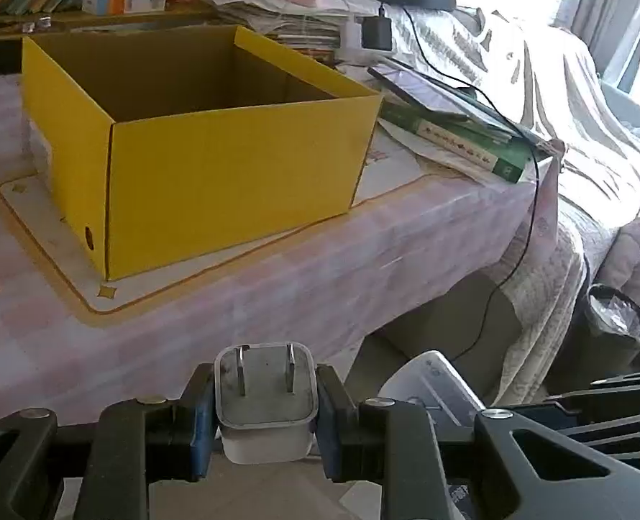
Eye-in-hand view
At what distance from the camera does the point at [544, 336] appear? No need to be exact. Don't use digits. One hundred ten centimetres
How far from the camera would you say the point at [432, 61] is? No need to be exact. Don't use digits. One hundred fifty-seven centimetres
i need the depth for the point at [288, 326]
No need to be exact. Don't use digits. Forty-five centimetres
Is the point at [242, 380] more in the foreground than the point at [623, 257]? Yes
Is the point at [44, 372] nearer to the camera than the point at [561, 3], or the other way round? The point at [44, 372]
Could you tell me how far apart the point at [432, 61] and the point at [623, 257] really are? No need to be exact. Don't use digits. Eighty-six centimetres
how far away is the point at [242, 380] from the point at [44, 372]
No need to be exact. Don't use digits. Twenty centimetres
